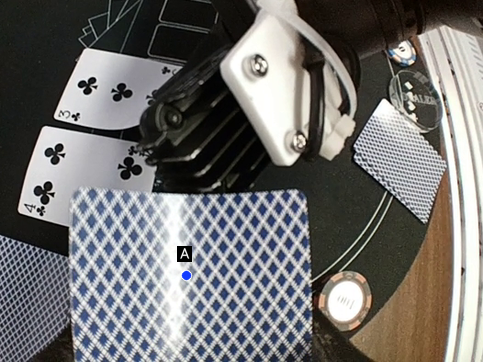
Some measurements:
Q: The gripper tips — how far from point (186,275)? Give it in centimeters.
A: 3.7 cm
